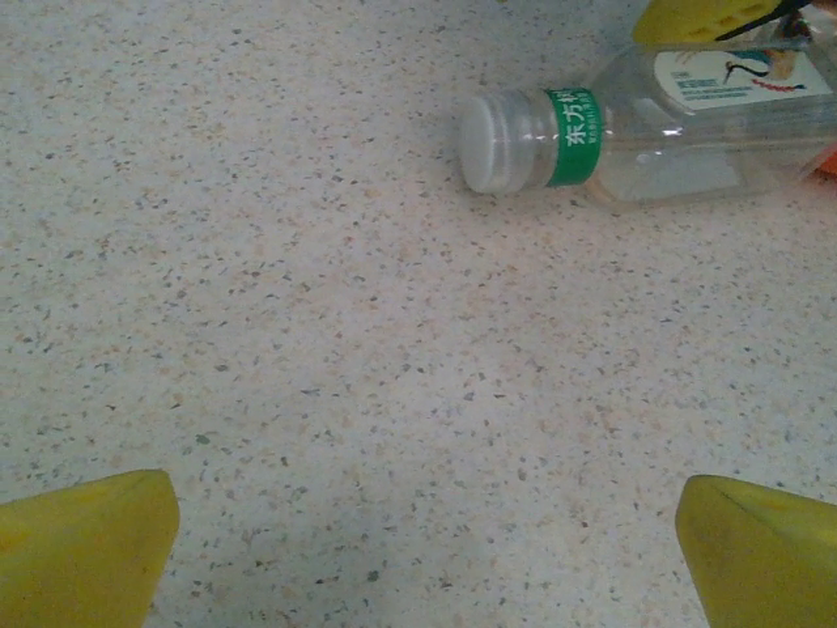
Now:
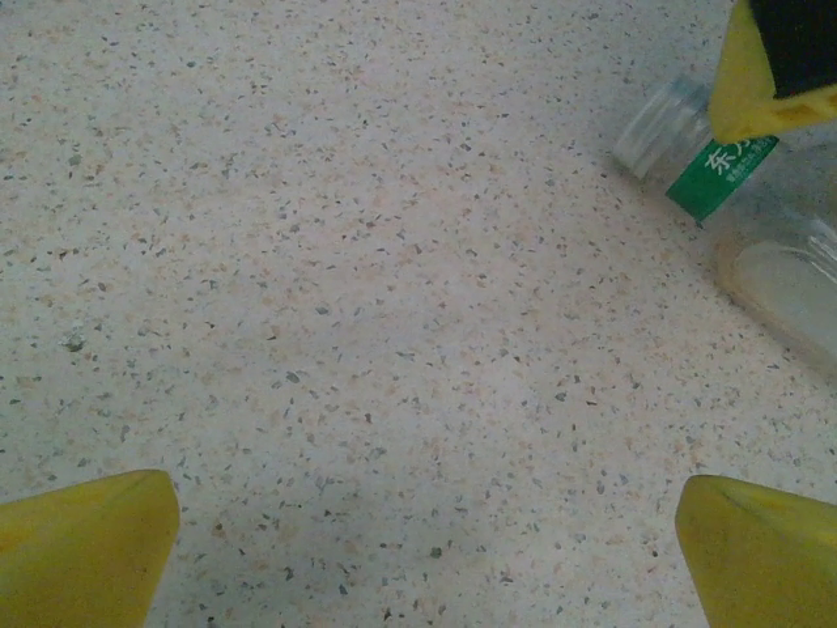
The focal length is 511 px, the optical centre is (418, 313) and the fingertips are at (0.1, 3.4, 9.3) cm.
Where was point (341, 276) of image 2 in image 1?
[235, 330]
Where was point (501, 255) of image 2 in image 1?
[388, 275]
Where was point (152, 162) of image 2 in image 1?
[25, 261]
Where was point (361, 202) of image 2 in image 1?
[243, 254]
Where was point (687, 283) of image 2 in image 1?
[572, 260]
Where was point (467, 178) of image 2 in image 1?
[343, 208]
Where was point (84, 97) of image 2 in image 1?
out of view
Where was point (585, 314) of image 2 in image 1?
[479, 312]
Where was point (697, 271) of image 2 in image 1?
[579, 247]
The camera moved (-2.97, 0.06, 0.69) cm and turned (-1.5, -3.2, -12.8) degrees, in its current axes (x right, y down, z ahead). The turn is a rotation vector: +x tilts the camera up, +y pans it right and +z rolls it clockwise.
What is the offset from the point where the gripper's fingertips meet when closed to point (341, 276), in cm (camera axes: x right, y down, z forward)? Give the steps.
In image 1: (235, 330)
Lens distortion: small
Corrected for the turn = (235, 330) rotated by (1.5, 3.2, 12.8) degrees = (269, 279)
Shift in x = 269 - 341 = -72 px
Pixels from centre = 269 - 418 = -149 px
Depth = (focal length × move right - pixels from centre × move ahead) / shift = (511 × (-2.97) - (-149) × 0.69) / (-72) = (-1517.67 - (-102.81)) / (-72) = -1414.86 / (-72) = 19.7 cm
Right of the camera = (x - centre x) × depth / focal length = (341 - 418) × 19.7 / 511 = -3.0 cm
Down from the camera = (y - centre y) × depth / focal length = (276 - 313) × 19.7 / 511 = -1.4 cm
Offset = (right, down, depth) - fingertips = (-3.0, -1.4, 19.7) - (0.1, 3.4, 9.3) = (-3.1, -4.8, 10.4) cm
Between the fingers? no
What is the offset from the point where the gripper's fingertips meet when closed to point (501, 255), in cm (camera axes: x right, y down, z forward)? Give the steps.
In image 1: (388, 275)
Lens distortion: small
Corrected for the turn = (388, 275) rotated by (1.5, 3.2, 12.8) degrees = (427, 259)
Shift in x = 427 - 501 = -74 px
Pixels from centre = 427 - 418 = 9 px
Depth = (focal length × move right - pixels from centre × move ahead) / shift = (511 × (-2.97) - 9 × 0.69) / (-74) = (-1517.67 - 6.21) / (-74) = -1523.88 / (-74) = 20.6 cm
Right of the camera = (x - centre x) × depth / focal length = (501 - 418) × 20.6 / 511 = 3.3 cm
Down from the camera = (y - centre y) × depth / focal length = (255 - 313) × 20.6 / 511 = -2.3 cm
Offset = (right, down, depth) - fingertips = (3.3, -2.3, 20.6) - (0.1, 3.4, 9.3) = (3.2, -5.7, 11.3) cm
Between the fingers? no
